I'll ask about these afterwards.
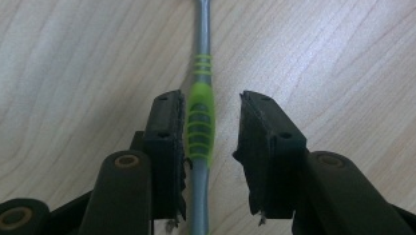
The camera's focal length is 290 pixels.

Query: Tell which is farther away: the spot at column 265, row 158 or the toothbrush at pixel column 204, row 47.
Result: The toothbrush at pixel column 204, row 47 is farther.
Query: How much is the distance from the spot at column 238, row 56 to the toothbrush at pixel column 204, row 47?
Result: roughly 1.7 cm
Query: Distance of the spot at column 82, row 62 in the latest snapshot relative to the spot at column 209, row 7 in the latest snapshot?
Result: I'd say 6.3 cm.
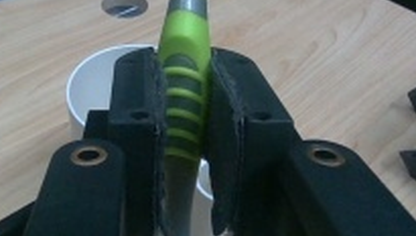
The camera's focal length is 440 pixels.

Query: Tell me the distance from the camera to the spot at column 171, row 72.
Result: That's 9.9 cm.
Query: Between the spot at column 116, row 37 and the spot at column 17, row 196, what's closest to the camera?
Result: The spot at column 17, row 196 sits closer.
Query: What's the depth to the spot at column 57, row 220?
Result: The depth is 5.8 cm.
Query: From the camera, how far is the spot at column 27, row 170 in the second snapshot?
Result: Its depth is about 30.0 cm.
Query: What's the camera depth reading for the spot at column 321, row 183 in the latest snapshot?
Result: Roughly 7.0 cm.
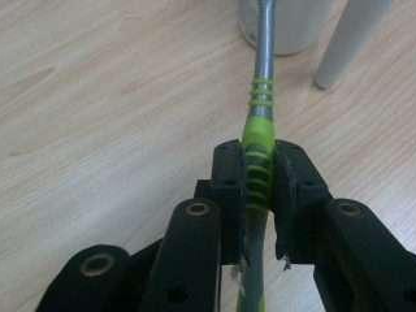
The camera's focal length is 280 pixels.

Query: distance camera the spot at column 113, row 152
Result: It's about 21.2 cm away.
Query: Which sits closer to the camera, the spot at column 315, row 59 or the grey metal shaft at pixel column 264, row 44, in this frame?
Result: the grey metal shaft at pixel column 264, row 44
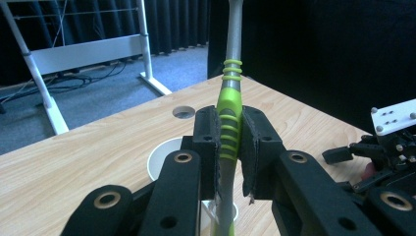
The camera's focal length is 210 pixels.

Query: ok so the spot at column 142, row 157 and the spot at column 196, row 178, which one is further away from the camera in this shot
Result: The spot at column 142, row 157, it's more distant.
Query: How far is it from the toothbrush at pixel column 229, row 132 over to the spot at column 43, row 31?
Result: It's about 185.6 cm.
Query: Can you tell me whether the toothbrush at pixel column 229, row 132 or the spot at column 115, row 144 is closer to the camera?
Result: The toothbrush at pixel column 229, row 132 is nearer the lens.
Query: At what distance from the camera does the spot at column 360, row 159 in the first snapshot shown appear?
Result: The spot at column 360, row 159 in the first snapshot shown sits about 15.0 cm away.
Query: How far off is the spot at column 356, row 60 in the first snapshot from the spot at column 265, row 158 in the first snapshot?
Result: It's about 9.0 cm.
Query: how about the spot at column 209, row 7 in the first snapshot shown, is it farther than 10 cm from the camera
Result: Yes.
